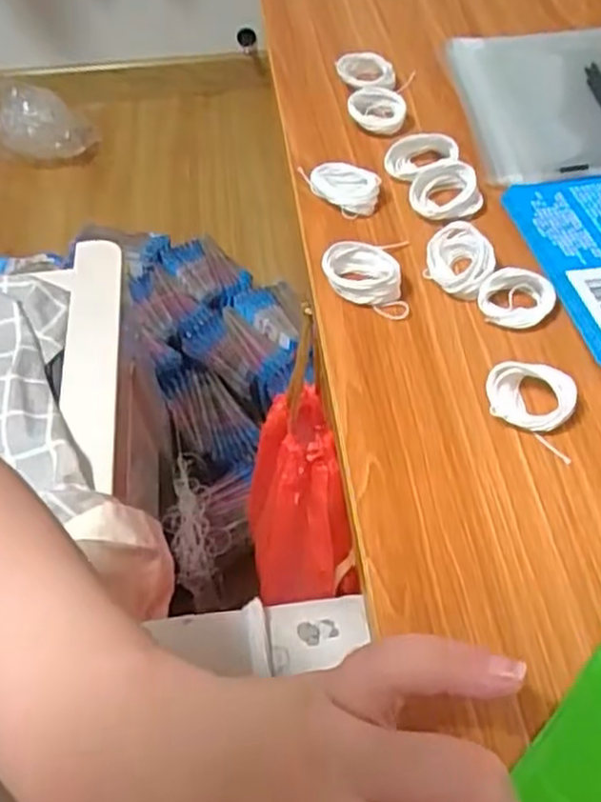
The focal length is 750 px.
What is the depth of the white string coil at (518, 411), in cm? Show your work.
Edge pixels: (494, 366), (570, 463)
Physical span ≈ 4.8 cm
Span in pixels = √((570 - 494)² + (463 - 366)²) = 123 px
Depth = focal length · physical span / span in pixels = 750 · 4.8 / 123 = 29.3 cm
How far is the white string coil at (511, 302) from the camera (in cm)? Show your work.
Edge pixels: (476, 299), (557, 299)
Physical span ≈ 3.5 cm
Span in pixels = 557 - 476 = 81 px
Depth = focal length · physical span / span in pixels = 750 · 3.5 / 81 = 32.4 cm
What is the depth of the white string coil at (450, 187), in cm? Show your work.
Edge pixels: (408, 197), (483, 197)
Physical span ≈ 3.7 cm
Span in pixels = 483 - 408 = 75 px
Depth = focal length · physical span / span in pixels = 750 · 3.7 / 75 = 37.0 cm
